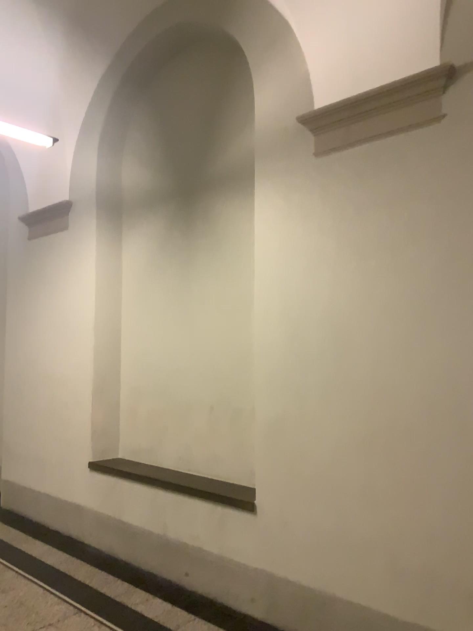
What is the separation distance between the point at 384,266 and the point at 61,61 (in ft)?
11.7

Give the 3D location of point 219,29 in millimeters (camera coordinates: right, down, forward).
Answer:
(-120, -2060, 3859)

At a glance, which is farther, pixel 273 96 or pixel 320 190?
pixel 273 96

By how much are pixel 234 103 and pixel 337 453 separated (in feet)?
8.75

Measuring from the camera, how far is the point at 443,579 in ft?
8.12

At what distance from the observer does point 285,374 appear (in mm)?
3172

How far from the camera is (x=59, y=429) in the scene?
4.88 meters

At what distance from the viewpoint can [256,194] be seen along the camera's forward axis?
3.37m

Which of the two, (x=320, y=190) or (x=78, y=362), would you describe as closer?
(x=320, y=190)

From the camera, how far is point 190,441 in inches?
161

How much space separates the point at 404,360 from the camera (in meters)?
2.69

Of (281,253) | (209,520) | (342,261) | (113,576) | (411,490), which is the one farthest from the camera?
(113,576)

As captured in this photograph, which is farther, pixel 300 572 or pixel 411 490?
pixel 300 572

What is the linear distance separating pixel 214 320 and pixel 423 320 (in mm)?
1748

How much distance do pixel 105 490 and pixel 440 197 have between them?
3.40 m

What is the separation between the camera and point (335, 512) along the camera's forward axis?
9.50 ft

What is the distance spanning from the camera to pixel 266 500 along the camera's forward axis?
321cm

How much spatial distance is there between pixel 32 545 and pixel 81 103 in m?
3.98

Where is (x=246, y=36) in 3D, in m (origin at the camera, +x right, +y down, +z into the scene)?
(0.08, -1.88, 3.62)

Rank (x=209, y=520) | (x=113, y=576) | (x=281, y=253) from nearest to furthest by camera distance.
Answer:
1. (x=281, y=253)
2. (x=209, y=520)
3. (x=113, y=576)

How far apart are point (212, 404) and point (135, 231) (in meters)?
1.76

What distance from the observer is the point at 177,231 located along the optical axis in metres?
4.34

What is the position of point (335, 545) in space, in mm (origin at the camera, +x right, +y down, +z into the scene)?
(549, 1300, 2879)
